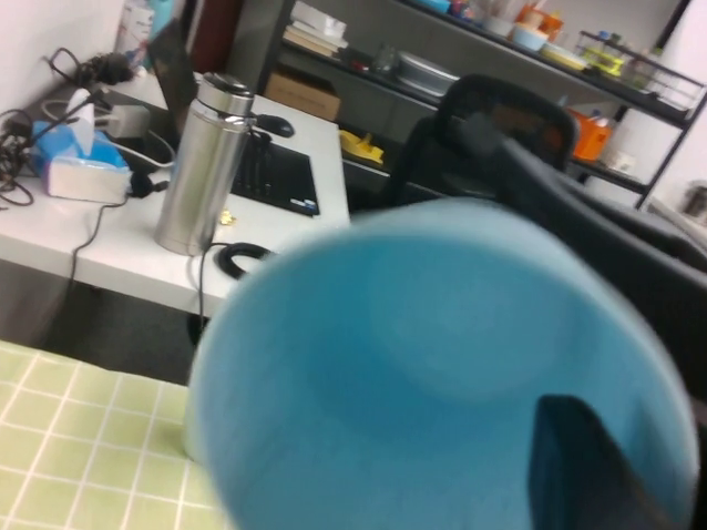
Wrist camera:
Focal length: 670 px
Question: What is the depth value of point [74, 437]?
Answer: 0.514 m

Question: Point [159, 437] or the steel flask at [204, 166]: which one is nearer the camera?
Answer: Point [159, 437]

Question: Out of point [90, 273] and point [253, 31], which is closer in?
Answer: Point [90, 273]

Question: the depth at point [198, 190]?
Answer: 0.784 m

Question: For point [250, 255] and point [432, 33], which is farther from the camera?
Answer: Point [432, 33]

